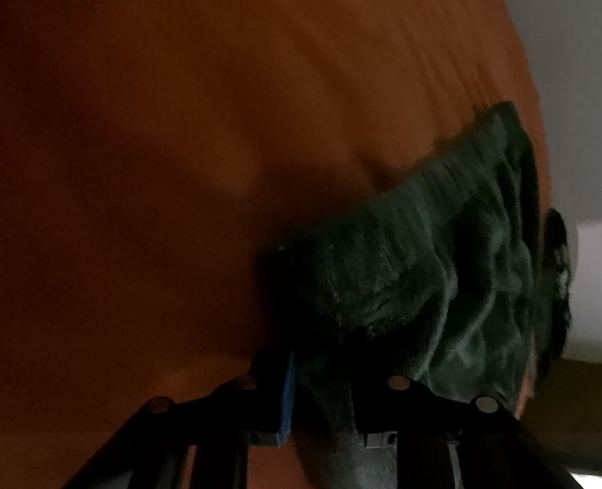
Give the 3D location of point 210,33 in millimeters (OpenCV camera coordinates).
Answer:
(-35, -77, 84)

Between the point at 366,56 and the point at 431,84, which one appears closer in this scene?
the point at 366,56

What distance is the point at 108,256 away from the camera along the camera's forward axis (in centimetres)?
7.3

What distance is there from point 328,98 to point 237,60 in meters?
0.045

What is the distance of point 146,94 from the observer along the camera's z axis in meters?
0.074

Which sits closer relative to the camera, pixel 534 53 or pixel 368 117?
pixel 368 117

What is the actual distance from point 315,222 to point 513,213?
0.214m

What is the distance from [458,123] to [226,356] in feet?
0.773

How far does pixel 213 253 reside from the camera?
93 millimetres

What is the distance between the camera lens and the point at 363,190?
134mm

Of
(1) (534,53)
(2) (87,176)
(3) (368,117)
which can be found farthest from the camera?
(1) (534,53)

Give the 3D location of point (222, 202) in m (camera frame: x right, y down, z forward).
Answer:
(-0.026, -0.014, 0.094)

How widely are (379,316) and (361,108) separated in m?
0.099

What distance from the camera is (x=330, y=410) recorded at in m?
0.108

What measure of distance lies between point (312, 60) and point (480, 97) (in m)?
0.253

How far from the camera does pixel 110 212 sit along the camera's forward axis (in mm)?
72

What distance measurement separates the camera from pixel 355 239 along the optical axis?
0.384ft

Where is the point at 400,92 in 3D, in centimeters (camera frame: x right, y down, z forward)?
(5.9, -9.2, 15.2)

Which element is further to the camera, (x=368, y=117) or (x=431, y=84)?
(x=431, y=84)

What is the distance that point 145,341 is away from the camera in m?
0.080

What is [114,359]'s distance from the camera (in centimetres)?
7.3

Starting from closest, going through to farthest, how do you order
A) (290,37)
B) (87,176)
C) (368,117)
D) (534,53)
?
(87,176)
(290,37)
(368,117)
(534,53)

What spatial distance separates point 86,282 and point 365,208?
0.111 meters
